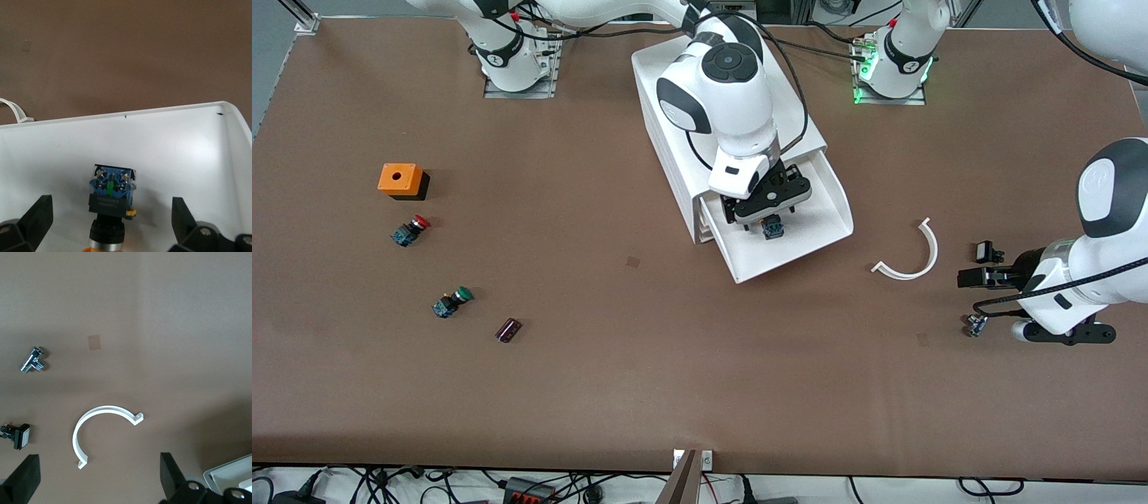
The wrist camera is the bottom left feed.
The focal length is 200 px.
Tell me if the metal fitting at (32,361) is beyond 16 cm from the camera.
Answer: Yep
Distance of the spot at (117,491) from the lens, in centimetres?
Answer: 52.8 cm
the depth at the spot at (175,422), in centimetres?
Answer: 48.8 cm
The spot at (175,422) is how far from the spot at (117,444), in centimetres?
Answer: 15.0 cm
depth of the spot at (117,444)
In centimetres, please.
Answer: 49.0 cm
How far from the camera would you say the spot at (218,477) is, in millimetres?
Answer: 518 mm
